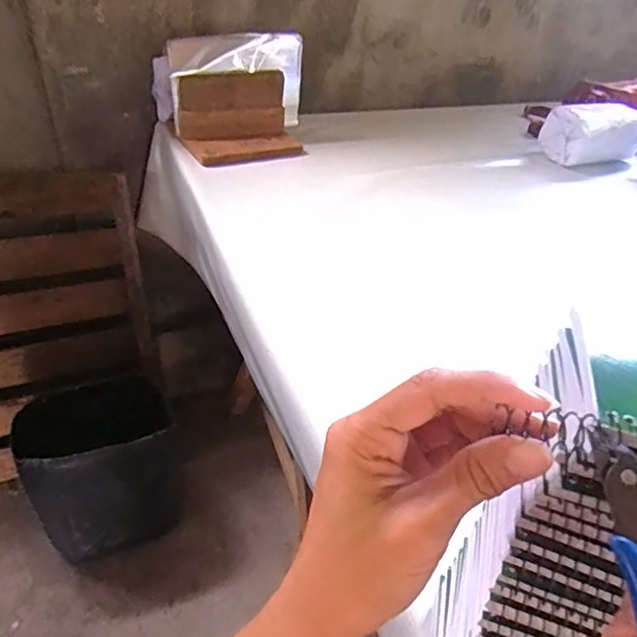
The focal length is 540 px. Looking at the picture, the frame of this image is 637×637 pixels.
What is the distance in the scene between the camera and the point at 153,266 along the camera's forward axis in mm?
1312

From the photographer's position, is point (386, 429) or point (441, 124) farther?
point (441, 124)

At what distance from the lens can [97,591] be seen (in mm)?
1121

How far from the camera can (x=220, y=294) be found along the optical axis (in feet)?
2.981

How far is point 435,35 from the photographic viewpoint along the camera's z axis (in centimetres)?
132.2

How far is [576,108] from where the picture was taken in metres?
1.070

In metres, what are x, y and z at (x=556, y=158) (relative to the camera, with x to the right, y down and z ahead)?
(0.481, -0.324, 1.099)

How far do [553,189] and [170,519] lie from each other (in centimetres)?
105.8

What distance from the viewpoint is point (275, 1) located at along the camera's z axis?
115.6 centimetres

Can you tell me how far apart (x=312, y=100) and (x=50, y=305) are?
77.0 cm

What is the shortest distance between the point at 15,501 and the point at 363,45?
4.346 feet

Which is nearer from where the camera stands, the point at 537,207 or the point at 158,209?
the point at 537,207

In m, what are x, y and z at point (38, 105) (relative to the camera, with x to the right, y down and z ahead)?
(-0.597, -0.454, 1.158)

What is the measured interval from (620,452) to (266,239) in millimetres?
746

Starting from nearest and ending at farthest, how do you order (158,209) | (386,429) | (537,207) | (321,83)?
(386,429) → (537,207) → (158,209) → (321,83)

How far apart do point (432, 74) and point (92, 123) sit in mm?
832

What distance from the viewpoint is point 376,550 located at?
0.192 metres

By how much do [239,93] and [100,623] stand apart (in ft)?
3.482

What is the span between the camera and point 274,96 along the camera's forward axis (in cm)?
105.3

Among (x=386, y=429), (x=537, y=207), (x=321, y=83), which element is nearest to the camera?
(x=386, y=429)

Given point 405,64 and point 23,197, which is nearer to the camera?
point 23,197

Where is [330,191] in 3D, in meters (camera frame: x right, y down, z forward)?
(0.021, -0.229, 0.981)

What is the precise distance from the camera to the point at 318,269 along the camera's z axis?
2.963 ft
